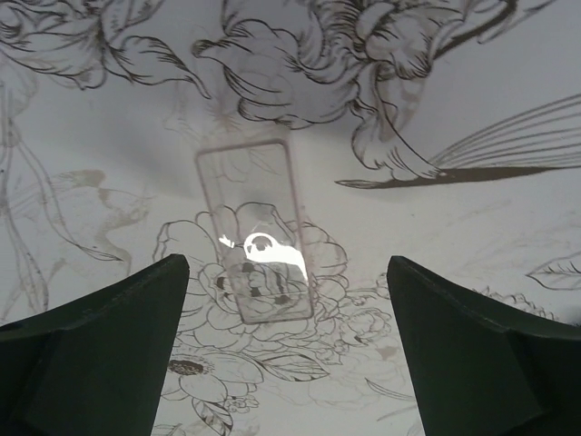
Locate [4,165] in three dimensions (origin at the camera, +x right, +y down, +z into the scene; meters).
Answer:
(-0.133, -0.025, 0.163)

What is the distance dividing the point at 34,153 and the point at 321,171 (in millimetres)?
131

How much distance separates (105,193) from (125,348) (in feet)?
0.326

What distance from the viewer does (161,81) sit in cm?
14.4

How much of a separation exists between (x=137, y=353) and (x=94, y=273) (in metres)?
0.113

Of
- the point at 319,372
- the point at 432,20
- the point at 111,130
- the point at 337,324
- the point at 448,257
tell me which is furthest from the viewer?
the point at 319,372

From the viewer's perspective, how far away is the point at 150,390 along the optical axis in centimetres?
11.0

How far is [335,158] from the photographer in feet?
0.524

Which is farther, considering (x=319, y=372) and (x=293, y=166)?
(x=319, y=372)

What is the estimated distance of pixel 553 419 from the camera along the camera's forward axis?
0.198 ft

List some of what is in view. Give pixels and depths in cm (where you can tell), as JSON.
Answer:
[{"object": "bench", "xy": [454, 109], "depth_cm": 14.8}, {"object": "clear cover", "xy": [254, 238]}]

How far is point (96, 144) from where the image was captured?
6.21 inches

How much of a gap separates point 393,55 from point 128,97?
0.359 feet

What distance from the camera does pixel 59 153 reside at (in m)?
0.160

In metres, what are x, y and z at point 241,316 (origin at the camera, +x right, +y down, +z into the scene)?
(-0.029, 0.057, 0.207)

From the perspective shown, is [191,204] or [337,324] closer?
[191,204]

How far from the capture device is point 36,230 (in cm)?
18.0

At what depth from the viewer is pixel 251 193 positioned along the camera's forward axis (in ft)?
0.553
